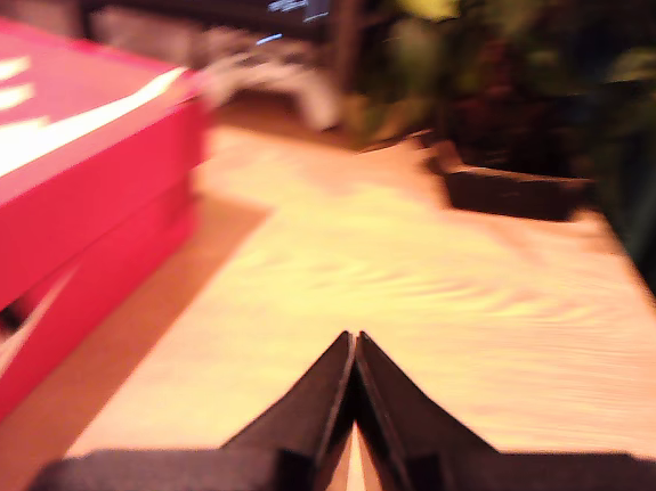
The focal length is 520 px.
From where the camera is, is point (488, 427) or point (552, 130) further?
point (552, 130)

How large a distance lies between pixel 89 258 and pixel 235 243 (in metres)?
0.119

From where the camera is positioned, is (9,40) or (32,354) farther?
(9,40)

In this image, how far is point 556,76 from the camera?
396mm

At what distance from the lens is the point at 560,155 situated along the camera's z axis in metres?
0.478

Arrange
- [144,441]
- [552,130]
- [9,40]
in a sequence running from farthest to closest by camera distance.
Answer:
[552,130], [9,40], [144,441]

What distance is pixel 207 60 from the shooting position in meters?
0.591

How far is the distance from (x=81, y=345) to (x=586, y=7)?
39.2 cm

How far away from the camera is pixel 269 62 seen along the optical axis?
0.555 meters

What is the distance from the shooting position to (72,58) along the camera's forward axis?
32.4 centimetres

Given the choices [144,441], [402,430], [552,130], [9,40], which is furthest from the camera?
[552,130]

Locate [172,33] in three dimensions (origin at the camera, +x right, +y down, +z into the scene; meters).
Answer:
(-0.171, -0.235, 0.578)

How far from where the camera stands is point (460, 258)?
0.389 meters

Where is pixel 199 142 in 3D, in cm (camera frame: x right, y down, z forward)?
(-8.0, -6.4, 32.6)

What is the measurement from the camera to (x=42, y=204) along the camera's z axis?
0.728 feet

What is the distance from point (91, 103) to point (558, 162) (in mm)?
394

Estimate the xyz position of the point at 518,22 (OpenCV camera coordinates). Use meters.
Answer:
(0.128, -0.151, 0.343)

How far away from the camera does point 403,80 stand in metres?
0.416

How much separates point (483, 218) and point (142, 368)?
0.292 meters

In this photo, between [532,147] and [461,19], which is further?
[532,147]

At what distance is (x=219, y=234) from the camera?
0.383m

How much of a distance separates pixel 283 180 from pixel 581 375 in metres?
0.276

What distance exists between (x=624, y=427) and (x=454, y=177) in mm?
219
